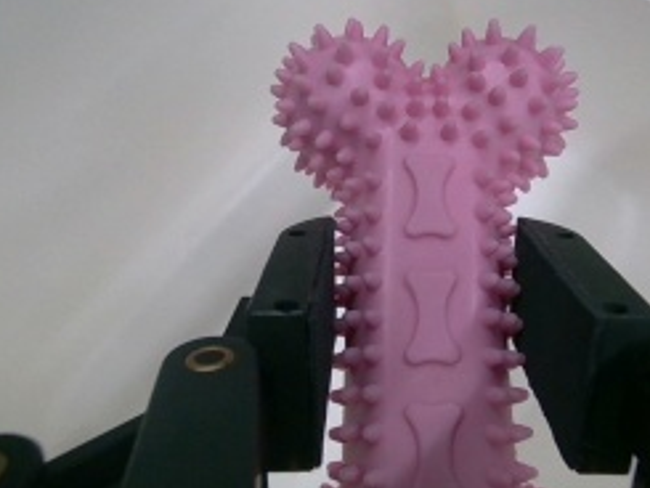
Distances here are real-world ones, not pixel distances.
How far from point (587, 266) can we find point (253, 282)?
177 mm

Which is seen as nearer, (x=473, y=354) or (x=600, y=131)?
(x=473, y=354)

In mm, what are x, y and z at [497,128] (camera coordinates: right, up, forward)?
(27, 18, 86)

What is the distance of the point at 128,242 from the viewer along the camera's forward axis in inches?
8.94

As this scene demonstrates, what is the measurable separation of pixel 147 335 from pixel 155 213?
0.049 meters

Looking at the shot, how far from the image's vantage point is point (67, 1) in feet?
0.506

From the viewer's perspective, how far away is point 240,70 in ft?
0.721

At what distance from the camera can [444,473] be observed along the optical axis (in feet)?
0.238

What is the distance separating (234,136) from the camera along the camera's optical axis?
0.242 metres

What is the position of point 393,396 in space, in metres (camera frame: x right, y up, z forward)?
(0.009, -0.020, 0.077)

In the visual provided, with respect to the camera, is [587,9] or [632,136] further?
[632,136]

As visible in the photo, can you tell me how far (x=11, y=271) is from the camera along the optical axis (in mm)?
188

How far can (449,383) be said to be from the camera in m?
0.077

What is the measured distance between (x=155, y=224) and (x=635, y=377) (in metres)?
0.197

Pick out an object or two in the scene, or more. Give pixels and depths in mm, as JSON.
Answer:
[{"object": "pink spiky bone toy", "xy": [431, 301], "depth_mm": 79}]

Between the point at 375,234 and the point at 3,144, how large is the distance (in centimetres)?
12.6

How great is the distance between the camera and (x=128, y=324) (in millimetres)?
237

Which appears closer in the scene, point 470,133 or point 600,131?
point 470,133
